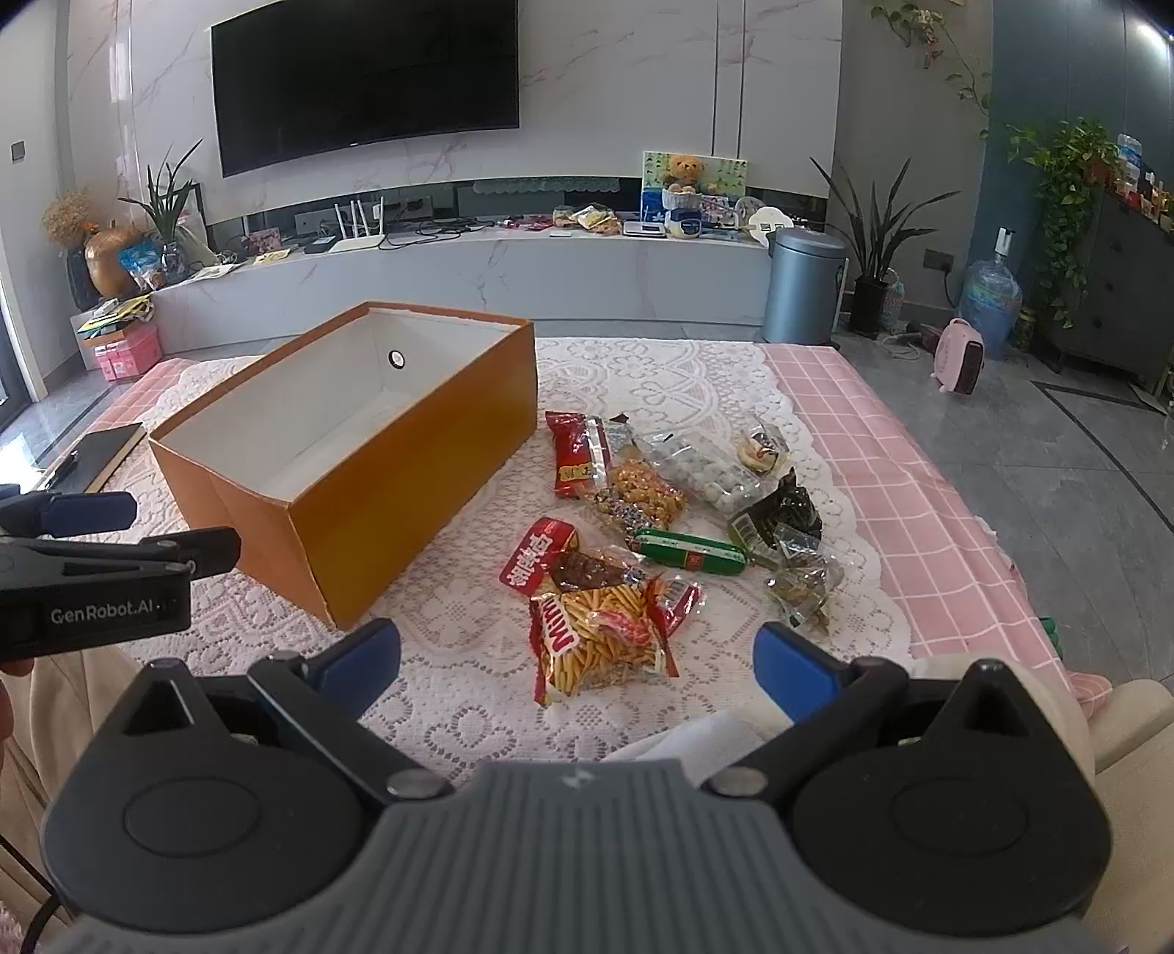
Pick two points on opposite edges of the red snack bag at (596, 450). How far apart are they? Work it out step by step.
Actual size: about 7.0 cm
Edge pixels: (555, 455), (633, 446)
Size in pixels = sqrt((633 - 555)^2 + (455 - 446)^2) = 79 px
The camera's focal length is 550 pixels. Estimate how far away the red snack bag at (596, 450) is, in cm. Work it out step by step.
Depth = focal length * actual size / size in pixels = 550 * 7.0 / 79 = 48.7 cm
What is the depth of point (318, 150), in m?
1.545
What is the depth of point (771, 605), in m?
0.375
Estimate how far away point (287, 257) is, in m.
1.705
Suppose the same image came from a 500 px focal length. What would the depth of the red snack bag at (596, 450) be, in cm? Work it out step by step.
Depth = focal length * actual size / size in pixels = 500 * 7.0 / 79 = 44.3 cm
